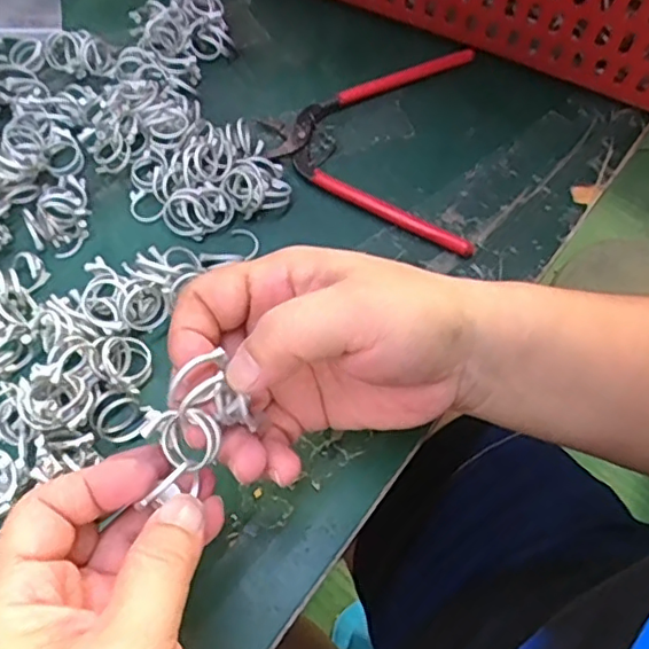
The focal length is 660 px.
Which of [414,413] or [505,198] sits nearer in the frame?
[414,413]

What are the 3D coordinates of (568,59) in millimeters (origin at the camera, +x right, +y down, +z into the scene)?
(149, -162, 400)

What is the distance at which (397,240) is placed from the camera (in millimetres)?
370

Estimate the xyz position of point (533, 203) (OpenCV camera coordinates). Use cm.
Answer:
(12.3, -7.1, 38.5)

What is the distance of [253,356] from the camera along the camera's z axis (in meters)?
0.218

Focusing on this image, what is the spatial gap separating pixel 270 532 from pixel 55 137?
25.5 centimetres

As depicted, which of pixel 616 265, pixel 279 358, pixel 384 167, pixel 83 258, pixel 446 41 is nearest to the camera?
pixel 279 358

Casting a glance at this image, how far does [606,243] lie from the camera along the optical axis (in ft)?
3.996

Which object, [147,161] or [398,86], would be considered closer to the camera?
[147,161]

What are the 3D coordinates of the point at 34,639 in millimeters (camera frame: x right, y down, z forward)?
(-82, 89, 186)

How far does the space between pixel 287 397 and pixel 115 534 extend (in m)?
0.081

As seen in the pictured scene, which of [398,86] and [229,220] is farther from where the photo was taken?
[398,86]

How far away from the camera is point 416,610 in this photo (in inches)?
16.91

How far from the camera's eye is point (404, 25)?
43.5cm

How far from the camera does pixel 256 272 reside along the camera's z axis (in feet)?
0.796

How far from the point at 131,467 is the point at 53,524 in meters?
0.030

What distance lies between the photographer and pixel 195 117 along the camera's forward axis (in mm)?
375

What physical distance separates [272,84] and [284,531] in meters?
0.276

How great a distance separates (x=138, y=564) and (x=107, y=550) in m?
0.044

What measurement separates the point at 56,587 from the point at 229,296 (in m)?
0.111

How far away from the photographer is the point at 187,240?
36.0 cm

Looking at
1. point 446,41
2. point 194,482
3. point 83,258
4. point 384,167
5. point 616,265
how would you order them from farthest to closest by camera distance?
point 616,265
point 446,41
point 384,167
point 83,258
point 194,482

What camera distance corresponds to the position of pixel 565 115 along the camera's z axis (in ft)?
1.363
